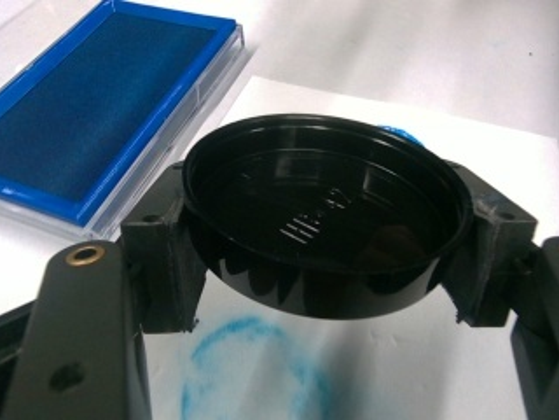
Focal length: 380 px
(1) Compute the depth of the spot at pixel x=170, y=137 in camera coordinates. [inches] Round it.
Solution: 7 in.
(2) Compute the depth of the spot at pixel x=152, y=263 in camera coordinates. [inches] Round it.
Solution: 3 in.
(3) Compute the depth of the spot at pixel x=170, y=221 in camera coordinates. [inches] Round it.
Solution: 3 in.
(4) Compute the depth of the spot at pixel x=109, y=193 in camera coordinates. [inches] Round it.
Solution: 6 in.
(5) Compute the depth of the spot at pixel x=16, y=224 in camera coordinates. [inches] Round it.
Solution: 6 in.
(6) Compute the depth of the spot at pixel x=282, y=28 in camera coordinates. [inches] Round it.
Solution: 9 in.
